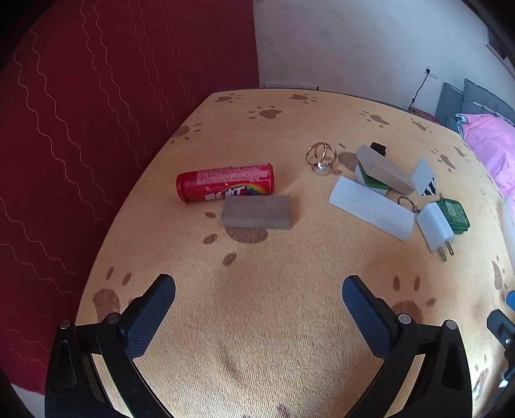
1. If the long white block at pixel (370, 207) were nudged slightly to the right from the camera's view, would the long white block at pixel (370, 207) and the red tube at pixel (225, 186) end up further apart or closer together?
further apart
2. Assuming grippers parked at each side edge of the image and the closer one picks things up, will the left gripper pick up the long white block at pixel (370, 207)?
no
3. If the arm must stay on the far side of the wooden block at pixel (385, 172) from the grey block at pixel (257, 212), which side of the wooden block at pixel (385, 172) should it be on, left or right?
right
